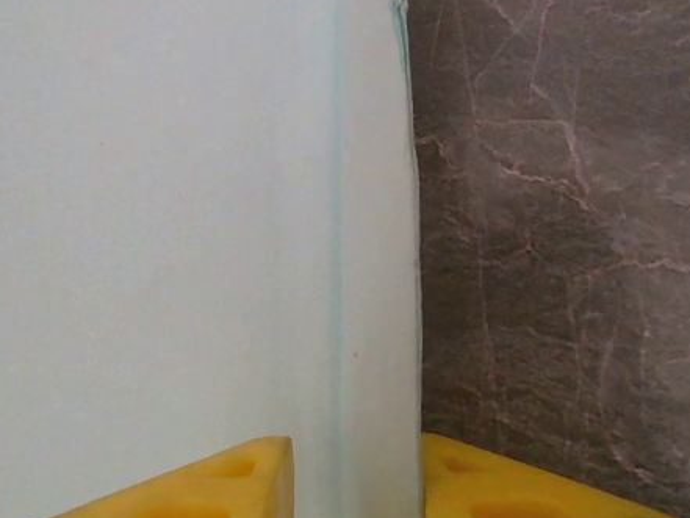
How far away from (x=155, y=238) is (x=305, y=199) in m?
0.03

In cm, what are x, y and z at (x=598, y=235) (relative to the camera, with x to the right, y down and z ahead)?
(4.1, -0.4, 9.8)

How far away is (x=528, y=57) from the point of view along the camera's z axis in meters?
0.10

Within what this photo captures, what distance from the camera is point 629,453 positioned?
0.318 feet

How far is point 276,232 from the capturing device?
0.11 meters

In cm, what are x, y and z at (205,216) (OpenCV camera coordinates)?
(-2.6, -0.8, 11.5)

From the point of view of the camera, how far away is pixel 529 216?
101 mm

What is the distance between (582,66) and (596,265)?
0.107ft

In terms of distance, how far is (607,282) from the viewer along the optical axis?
9.8 cm

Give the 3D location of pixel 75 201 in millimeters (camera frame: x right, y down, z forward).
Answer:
(-55, -12, 123)

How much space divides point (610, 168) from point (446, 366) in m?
0.04

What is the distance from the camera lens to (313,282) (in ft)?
0.36

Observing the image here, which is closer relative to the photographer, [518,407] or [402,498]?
[402,498]

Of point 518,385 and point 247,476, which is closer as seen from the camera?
point 247,476

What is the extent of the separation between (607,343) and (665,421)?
14 millimetres

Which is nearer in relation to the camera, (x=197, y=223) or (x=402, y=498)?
(x=402, y=498)

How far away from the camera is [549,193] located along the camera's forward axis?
10.0 cm

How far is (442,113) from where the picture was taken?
0.10 meters

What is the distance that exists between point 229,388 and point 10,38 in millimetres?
89

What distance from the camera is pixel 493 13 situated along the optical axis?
103 mm
